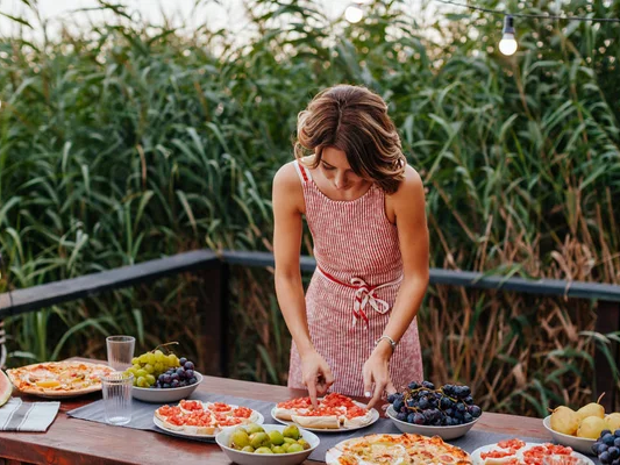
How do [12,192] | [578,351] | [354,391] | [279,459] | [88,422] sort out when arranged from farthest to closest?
[12,192], [578,351], [354,391], [88,422], [279,459]

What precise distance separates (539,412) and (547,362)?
247 mm

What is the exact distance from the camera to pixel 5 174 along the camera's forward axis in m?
4.36

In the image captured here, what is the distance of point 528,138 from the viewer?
4.06 m

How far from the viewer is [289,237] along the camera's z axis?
2709 mm

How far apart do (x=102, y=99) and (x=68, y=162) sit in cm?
37

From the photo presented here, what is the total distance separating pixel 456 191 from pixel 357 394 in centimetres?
149

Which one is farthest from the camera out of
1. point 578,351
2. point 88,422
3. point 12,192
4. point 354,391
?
point 12,192

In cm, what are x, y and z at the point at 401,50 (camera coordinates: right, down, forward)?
(47, -93, 452)

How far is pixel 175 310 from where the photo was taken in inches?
182

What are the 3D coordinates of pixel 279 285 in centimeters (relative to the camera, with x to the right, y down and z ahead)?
(-9, 16, 273)

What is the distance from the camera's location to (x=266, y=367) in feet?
15.0

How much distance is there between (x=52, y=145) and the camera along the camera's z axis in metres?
4.40

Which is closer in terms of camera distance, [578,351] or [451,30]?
[578,351]

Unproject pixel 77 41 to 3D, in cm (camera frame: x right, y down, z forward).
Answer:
(-121, -99, 460)

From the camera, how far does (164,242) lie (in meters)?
4.60

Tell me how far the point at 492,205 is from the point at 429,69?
759 mm

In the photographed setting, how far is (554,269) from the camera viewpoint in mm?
3973

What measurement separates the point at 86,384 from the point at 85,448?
0.43 metres

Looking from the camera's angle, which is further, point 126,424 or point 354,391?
point 354,391

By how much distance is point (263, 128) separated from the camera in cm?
442

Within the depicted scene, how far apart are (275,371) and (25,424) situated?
7.62ft

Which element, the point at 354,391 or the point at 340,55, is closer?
the point at 354,391
